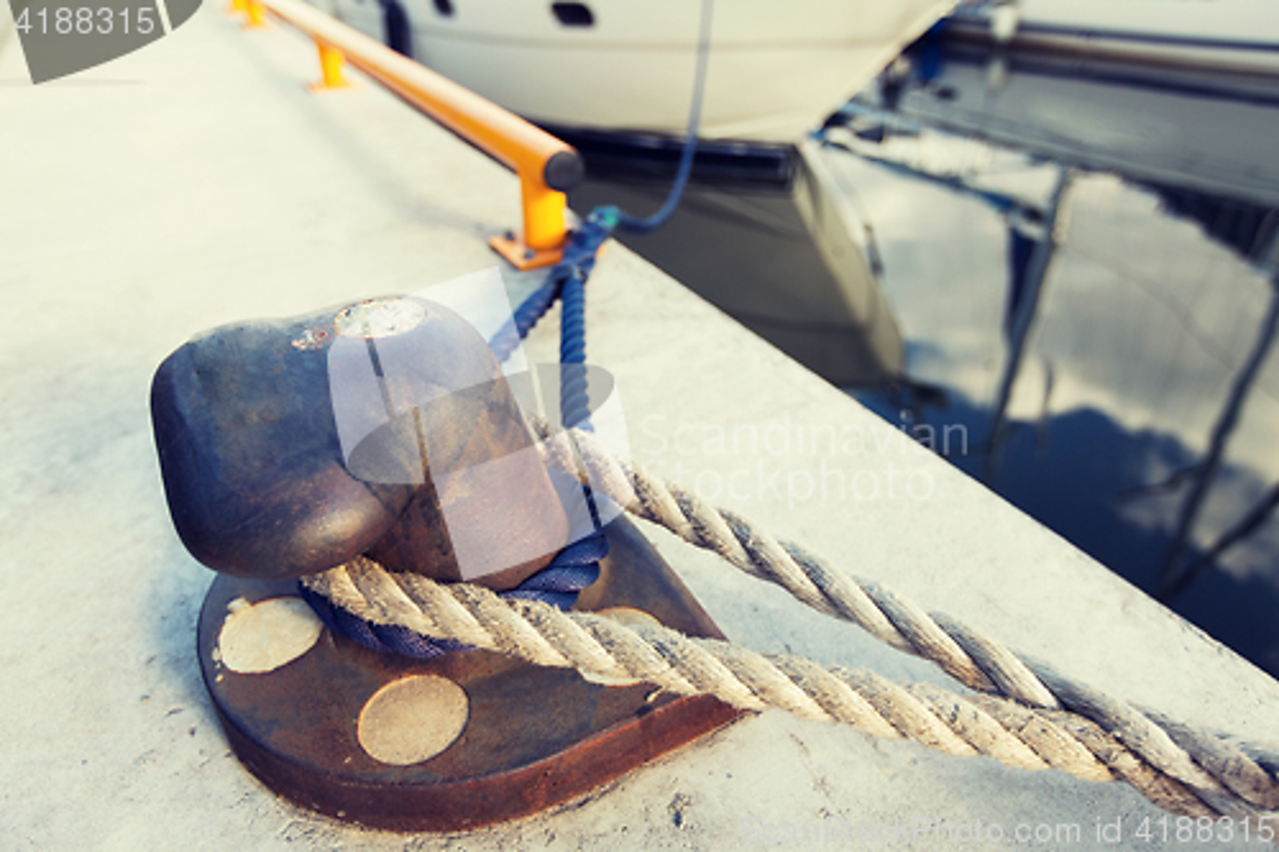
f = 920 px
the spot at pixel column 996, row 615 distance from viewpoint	817 mm
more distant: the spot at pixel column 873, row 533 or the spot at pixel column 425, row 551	the spot at pixel column 873, row 533
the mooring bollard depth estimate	611 mm
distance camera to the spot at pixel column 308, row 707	656 mm
